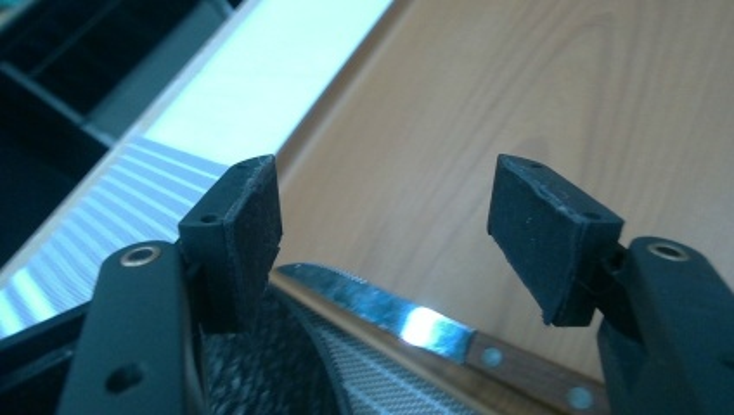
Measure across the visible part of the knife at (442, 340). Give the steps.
Physical size ≈ 1.3 cm
Edges: (437, 354), (451, 321)
Size in pixels = sqrt((451 - 437)^2 + (354 - 321)^2) = 36 px
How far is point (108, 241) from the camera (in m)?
0.288
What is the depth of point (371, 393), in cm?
15.0
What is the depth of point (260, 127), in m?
0.287
